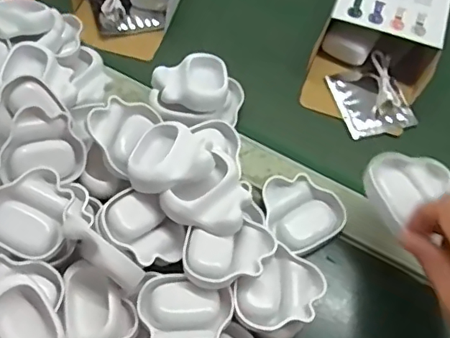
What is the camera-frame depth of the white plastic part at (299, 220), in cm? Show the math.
Edges: (266, 215), (346, 215)
True size across the line of sight ≈ 6.4 cm
Apparent size = 346 - 266 = 80 px
Focal length ≈ 520 px
Depth = focal length · true size / apparent size = 520 · 6.4 / 80 = 41.6 cm
